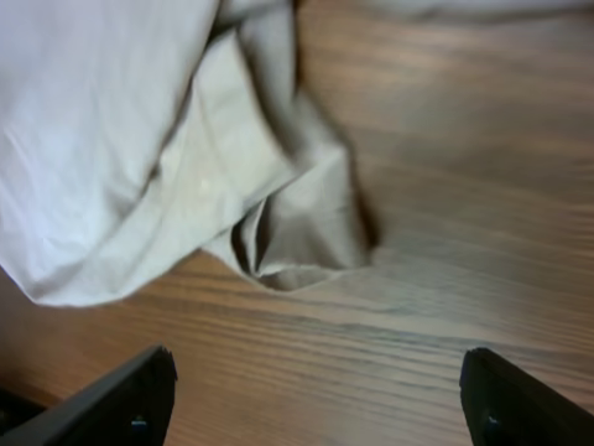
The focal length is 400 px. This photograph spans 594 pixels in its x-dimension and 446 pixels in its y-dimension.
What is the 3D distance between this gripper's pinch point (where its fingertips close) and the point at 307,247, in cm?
11.9

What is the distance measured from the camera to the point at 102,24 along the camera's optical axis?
0.22 m

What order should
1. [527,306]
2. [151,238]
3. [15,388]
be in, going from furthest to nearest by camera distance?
[15,388] → [151,238] → [527,306]

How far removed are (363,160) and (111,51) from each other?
153mm

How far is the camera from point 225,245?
223mm

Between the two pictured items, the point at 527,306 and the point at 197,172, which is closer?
the point at 527,306

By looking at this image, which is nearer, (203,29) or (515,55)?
(515,55)

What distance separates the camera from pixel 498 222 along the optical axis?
0.579 feet

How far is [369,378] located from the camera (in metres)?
0.23

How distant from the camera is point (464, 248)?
0.19 m

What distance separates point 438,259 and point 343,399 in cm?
11.3

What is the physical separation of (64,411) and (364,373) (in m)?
0.19

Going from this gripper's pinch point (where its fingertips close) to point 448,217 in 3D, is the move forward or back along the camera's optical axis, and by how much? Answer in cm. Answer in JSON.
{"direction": "forward", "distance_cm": 9.0}

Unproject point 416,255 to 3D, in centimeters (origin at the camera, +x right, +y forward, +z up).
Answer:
(6.0, 19.7, -1.6)

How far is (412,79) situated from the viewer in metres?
0.17

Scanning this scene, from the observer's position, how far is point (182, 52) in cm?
20.8

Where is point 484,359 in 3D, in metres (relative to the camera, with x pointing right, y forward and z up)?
(0.039, 0.082, -0.029)

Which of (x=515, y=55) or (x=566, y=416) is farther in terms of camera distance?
(x=515, y=55)

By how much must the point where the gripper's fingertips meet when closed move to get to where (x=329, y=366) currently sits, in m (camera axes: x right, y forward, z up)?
(0.016, 0.147, -0.052)

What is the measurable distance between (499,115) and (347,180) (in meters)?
0.07

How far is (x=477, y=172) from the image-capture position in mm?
173

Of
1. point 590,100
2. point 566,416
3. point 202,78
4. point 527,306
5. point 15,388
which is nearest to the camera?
point 566,416

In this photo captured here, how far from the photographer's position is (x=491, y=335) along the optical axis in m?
0.20

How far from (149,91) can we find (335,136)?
0.357ft

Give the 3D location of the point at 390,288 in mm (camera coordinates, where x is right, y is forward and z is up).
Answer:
(49, 208, -34)

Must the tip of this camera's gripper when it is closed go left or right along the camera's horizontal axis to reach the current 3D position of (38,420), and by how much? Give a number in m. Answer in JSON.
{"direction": "left", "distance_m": 0.043}

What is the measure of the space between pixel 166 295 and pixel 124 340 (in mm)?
67
